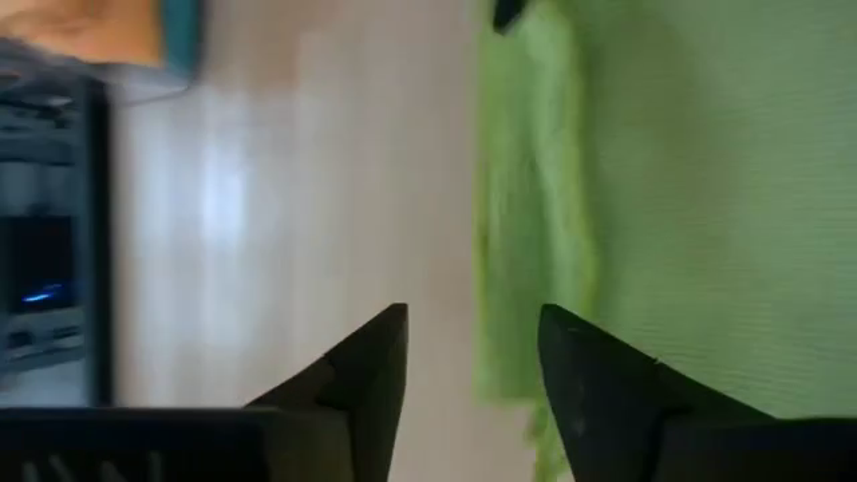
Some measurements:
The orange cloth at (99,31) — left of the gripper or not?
Yes
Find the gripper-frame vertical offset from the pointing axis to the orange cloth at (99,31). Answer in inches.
up: 3.4
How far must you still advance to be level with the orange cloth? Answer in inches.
6.5
